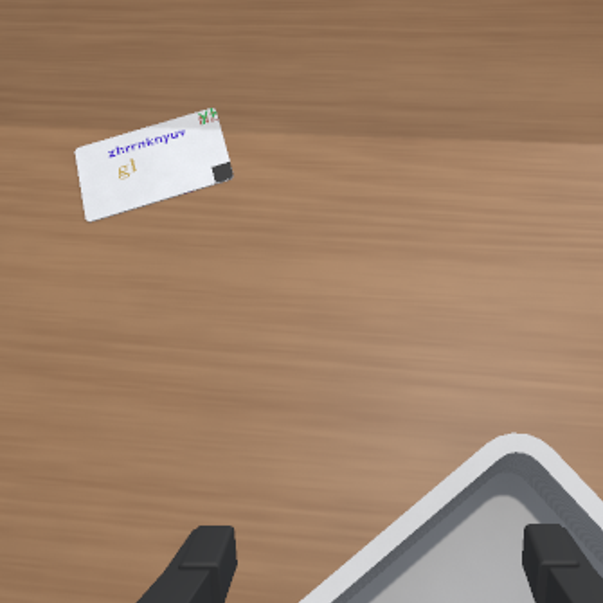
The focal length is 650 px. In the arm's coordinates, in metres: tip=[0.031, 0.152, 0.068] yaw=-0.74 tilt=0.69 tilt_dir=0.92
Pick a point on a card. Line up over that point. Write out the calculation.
Card: pixel (152, 164)
Where the gripper would land if lowered vertically: (402, 573)
Gap right in the picture: about -0.140 m
Gap up in the picture: about 0.226 m
Picture right, in the arm's axes = (cos(yaw), sin(yaw)) = (cos(-0.74), sin(-0.74)) = (0.738, -0.674)
Picture up, in the arm's axes = (-sin(yaw), cos(yaw)) = (0.674, 0.738)
Move = gap right * picture right + gap up * picture up = -0.140 * (0.738, -0.674) + 0.226 * (0.674, 0.738) = (0.049, 0.261) m
New position = tip + move = (0.031, 0.152) + (0.049, 0.261) = (0.080, 0.413) m
Length of the move = sqrt(0.049^2 + 0.261^2) = 0.266 m
Lined up before moving (within 0.02 m)? 0.266 >= 0.02, so no
